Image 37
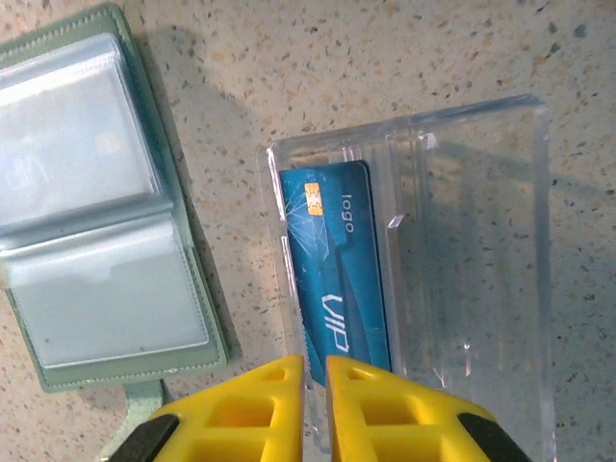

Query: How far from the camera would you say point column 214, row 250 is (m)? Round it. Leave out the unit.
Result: 0.17
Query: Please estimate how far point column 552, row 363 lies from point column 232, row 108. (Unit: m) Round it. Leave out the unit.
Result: 0.17
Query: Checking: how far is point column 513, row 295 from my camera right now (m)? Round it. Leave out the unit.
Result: 0.15
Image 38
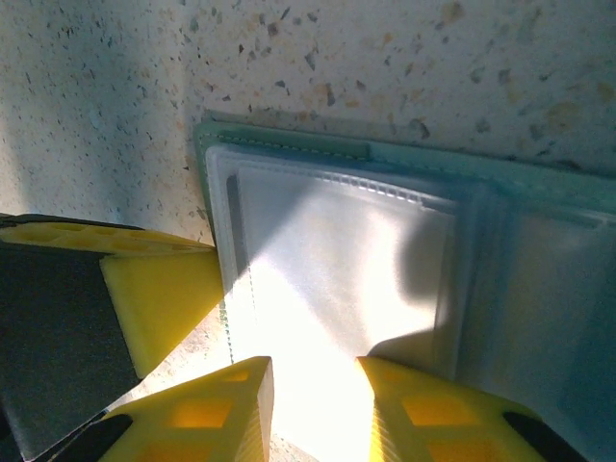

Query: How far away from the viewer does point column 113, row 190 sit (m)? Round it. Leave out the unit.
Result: 0.17
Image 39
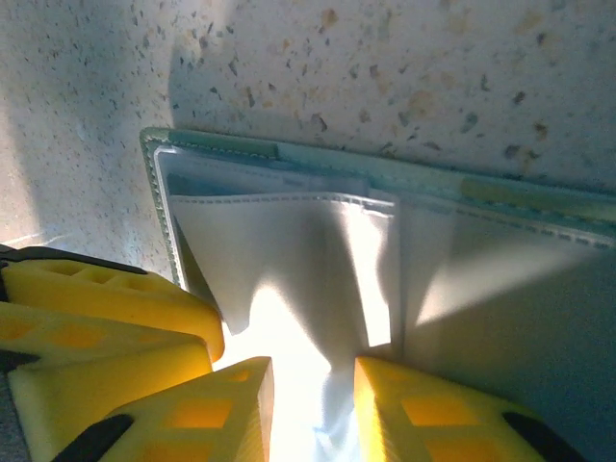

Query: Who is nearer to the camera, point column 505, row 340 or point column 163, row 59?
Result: point column 505, row 340
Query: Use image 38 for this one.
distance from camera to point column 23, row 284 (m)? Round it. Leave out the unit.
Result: 0.09
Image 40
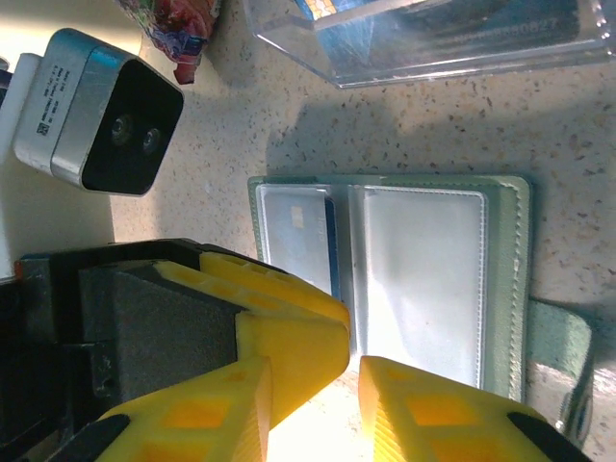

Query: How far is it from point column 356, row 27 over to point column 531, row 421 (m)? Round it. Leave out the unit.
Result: 0.12
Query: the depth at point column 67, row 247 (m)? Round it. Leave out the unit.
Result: 0.14
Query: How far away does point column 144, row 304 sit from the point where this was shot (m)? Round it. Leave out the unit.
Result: 0.10
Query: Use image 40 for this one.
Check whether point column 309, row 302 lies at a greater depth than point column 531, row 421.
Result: yes
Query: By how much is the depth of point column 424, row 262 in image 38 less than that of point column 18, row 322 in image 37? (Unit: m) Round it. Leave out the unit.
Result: 0.11
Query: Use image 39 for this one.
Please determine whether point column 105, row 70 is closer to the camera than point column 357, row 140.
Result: no
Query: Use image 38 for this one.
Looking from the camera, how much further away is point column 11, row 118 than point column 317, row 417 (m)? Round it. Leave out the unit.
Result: 0.11
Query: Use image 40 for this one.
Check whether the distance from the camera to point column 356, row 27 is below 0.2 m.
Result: yes
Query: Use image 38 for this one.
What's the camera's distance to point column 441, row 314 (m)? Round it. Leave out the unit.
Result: 0.08
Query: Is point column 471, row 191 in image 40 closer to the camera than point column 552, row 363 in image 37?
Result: yes
